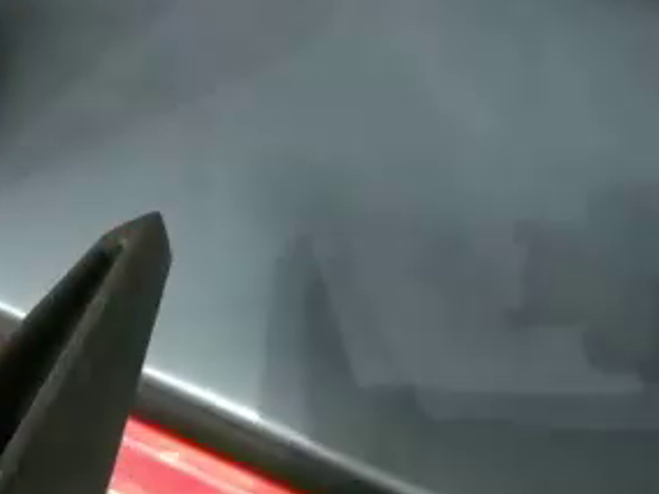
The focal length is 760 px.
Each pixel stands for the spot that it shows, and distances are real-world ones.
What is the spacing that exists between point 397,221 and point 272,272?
0.105 ft

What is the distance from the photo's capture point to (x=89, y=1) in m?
0.211

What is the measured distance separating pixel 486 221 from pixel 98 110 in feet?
0.332

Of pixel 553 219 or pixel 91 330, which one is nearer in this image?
pixel 91 330

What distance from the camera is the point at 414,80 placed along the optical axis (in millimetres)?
195

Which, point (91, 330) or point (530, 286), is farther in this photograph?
point (530, 286)

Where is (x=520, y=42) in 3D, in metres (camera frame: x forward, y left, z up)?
(0.196, -0.050, 0.053)

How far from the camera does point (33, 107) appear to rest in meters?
0.202

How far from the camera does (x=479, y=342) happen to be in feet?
0.565

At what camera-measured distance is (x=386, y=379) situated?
0.562 ft

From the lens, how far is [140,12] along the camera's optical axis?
0.209 m

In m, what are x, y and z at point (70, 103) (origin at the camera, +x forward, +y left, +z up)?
(0.202, 0.065, 0.036)

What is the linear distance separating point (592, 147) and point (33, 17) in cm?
14.9

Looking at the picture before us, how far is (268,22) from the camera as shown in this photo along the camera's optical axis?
205mm

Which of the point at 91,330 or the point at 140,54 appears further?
the point at 140,54

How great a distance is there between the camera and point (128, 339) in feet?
0.377

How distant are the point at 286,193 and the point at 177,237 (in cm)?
2.8

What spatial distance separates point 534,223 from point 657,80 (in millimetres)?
51

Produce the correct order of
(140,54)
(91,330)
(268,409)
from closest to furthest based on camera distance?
(91,330)
(268,409)
(140,54)

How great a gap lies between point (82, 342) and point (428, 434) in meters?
0.091

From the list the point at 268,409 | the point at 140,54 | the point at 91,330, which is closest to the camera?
the point at 91,330

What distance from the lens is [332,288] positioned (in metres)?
0.179

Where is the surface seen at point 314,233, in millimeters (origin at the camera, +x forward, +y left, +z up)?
(184, 3, 3)
